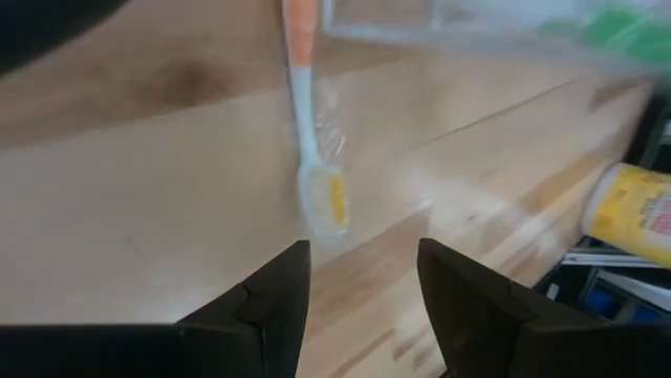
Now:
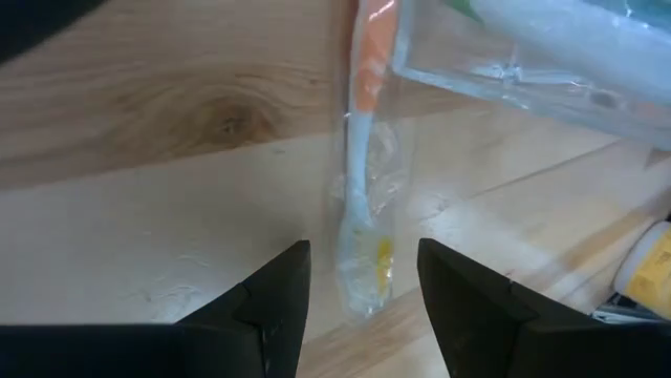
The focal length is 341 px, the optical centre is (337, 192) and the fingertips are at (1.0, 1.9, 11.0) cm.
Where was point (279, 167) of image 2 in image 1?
[234, 123]
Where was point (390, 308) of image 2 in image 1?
[360, 250]
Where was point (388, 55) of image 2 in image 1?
[317, 17]
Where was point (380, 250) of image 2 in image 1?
[333, 187]
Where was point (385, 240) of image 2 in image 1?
[337, 179]
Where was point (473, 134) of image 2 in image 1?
[411, 86]
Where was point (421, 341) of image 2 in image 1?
[398, 286]
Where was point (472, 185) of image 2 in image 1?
[418, 135]
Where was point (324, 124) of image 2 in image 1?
[270, 82]
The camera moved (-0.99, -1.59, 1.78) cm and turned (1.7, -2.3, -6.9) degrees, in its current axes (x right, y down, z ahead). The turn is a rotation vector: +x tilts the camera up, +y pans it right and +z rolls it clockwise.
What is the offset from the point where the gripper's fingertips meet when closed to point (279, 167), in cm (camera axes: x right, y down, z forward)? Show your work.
Match in image 1: (234, 123)
Lens distortion: small
Without the rotation = (234, 123) rotated by (-1.7, 2.3, 6.9) degrees = (258, 123)
Disparity in y = 123 - 167 = -44 px
Pixels from centre = 123 - 192 = -69 px
Depth = (focal length * move down - pixels from centre * move ahead) / disparity = (341 * (-1.59) - (-69) * 1.78) / (-44) = (-542.19 - (-122.82)) / (-44) = -419.37 / (-44) = 9.5 cm
Right of the camera = (x - centre x) * depth / focal length = (279 - 337) * 9.5 / 341 = -1.6 cm
Down from the camera = (y - centre y) * depth / focal length = (167 - 192) * 9.5 / 341 = -0.7 cm
Offset = (right, down, depth) - fingertips = (-1.6, -0.7, 9.5) - (1.0, 1.9, 11.0) = (-2.6, -2.6, -1.5) cm
Would closing now pinch that exact spot? no
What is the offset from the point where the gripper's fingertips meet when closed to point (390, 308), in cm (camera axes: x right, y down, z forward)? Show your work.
Match in image 1: (360, 250)
Lens distortion: small
Without the rotation = (360, 250) rotated by (-1.7, 2.3, 6.9) degrees = (366, 264)
Disparity in y = 264 - 308 = -44 px
Pixels from centre = 264 - 192 = 72 px
Depth = (focal length * move down - pixels from centre * move ahead) / disparity = (341 * (-1.59) - 72 * 1.78) / (-44) = (-542.19 - 128.16) / (-44) = -670.35 / (-44) = 15.2 cm
Right of the camera = (x - centre x) * depth / focal length = (390 - 337) * 15.2 / 341 = 2.4 cm
Down from the camera = (y - centre y) * depth / focal length = (308 - 192) * 15.2 / 341 = 5.2 cm
Offset = (right, down, depth) - fingertips = (2.4, 5.2, 15.2) - (1.0, 1.9, 11.0) = (1.4, 3.3, 4.2) cm
Would closing now pinch that exact spot? no
